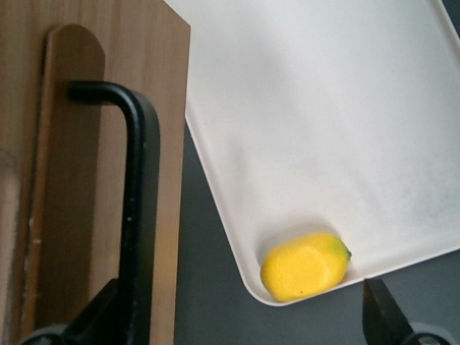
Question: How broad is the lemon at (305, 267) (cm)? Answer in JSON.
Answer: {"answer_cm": 4.9}

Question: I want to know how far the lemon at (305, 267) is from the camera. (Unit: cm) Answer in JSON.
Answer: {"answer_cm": 33.7}

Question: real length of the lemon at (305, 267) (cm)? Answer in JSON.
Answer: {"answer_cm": 8.1}

